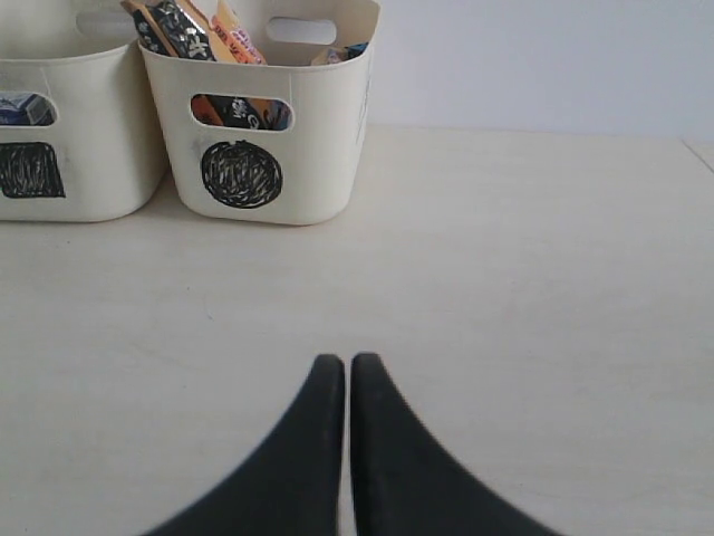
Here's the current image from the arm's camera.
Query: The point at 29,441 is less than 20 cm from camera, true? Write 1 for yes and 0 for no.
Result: 0
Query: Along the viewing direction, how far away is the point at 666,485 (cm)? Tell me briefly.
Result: Approximately 29.5 cm.
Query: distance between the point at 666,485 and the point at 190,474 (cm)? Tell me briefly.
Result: I'd say 25.3 cm.
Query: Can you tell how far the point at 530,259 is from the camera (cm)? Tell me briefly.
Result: It's 45.5 cm away.
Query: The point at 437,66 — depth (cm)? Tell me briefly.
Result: About 62.3 cm from the camera.
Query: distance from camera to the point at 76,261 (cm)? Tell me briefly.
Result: It's roughly 43.8 cm from the lens.
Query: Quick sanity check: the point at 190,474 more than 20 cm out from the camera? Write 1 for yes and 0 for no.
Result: 1
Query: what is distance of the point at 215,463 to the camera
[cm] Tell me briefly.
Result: Close to 29.7 cm.
